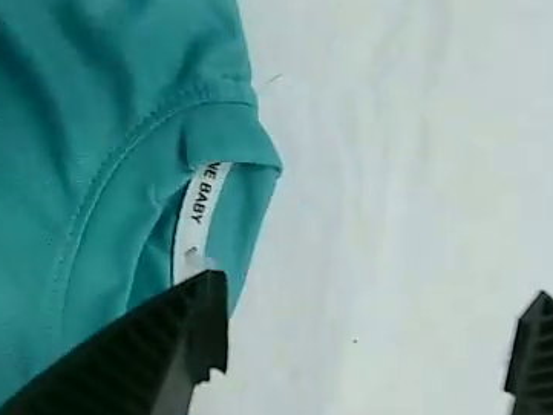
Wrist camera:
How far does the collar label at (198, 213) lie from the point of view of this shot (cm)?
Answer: Roughly 20.9cm.
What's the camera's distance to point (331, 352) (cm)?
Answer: It's roughly 22.3cm from the lens.
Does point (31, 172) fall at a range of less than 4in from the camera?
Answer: no
